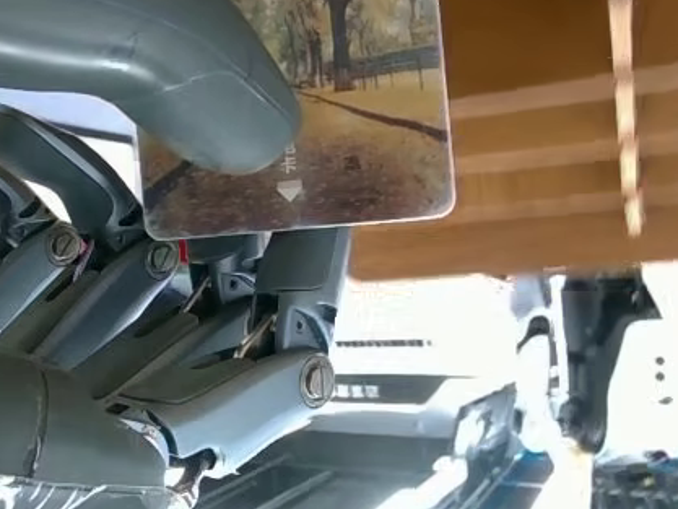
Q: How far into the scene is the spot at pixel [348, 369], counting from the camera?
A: ~8.27m
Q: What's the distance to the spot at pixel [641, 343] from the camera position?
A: ~1.92m
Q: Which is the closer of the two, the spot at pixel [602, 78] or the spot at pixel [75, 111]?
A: the spot at pixel [602, 78]
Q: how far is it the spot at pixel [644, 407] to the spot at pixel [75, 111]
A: ~2.90m
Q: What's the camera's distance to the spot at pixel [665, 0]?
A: ~0.15m
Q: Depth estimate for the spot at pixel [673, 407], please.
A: ~1.93m
